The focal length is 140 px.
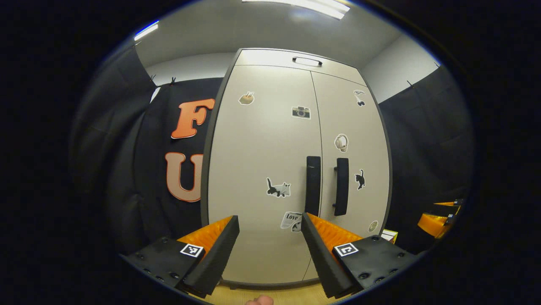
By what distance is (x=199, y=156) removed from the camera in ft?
2.349

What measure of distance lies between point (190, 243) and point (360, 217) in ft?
1.249

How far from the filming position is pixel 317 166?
10.28 inches

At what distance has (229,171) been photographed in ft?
0.906

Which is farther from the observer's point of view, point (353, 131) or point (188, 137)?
point (188, 137)

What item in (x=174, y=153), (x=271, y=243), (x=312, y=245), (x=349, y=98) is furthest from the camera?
(x=174, y=153)

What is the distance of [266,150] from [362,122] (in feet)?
0.972

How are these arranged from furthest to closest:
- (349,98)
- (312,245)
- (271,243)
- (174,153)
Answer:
(174,153)
(349,98)
(271,243)
(312,245)

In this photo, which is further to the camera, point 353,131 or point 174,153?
point 174,153

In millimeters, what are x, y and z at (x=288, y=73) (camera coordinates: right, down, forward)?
(58, -285, 352)

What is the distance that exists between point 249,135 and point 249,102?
10.3 centimetres

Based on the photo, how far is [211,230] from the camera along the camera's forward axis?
10.1 cm

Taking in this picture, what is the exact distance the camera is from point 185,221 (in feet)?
2.150

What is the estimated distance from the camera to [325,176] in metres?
0.282

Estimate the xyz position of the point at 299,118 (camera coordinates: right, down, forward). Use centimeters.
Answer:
(7.3, -9.8, 31.2)

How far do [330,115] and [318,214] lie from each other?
0.914 feet

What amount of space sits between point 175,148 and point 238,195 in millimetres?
700

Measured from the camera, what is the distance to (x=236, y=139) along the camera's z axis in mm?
293

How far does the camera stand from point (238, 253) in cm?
23.3

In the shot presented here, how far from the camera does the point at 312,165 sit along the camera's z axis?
26.0 centimetres

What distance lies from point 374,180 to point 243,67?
55.9 cm

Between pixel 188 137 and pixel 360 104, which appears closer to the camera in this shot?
pixel 360 104

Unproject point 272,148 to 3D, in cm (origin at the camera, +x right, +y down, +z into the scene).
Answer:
(0.5, -1.3, 29.2)
